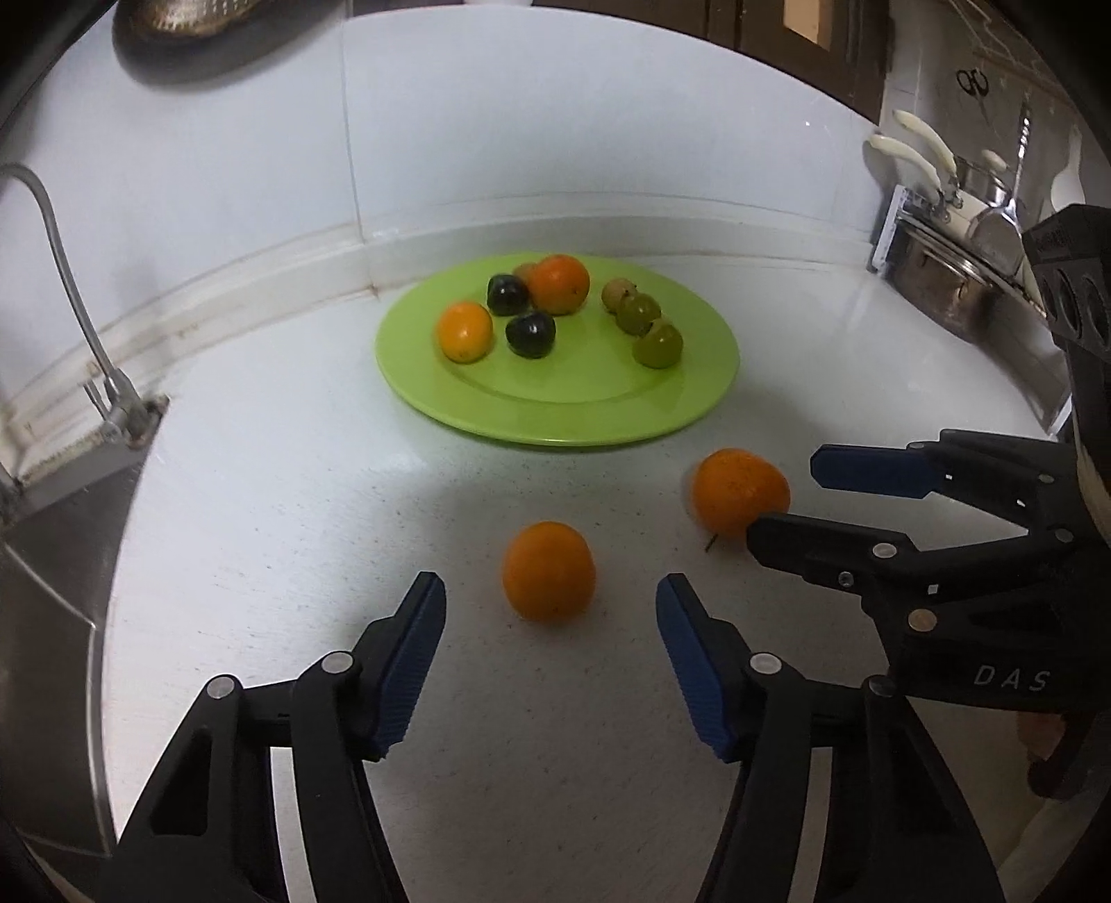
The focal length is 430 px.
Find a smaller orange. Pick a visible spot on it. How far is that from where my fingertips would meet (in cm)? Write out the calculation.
Where the fingertips would meet: at (550, 582), depth ≈ 13.1 cm
Smaller orange: at (549, 581), depth ≈ 12.7 cm
Ahead = object depth − fingertip depth = 12.7 − 13.1 = -0.4 cm
Right of the fingertips ≈ 0.0 cm
Down from the fingertips ≈ -0.1 cm
Total distance = √(ahead² + right² + down²) = √((-0.4)² + 0.0² + (-0.1)²) = 0.4 cm
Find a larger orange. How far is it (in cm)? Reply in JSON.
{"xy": [740, 492], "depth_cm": 14.5}
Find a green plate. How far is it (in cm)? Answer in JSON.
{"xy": [570, 410], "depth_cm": 20.1}
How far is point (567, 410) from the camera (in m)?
0.201
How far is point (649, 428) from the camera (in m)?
0.187
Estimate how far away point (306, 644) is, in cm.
13.0
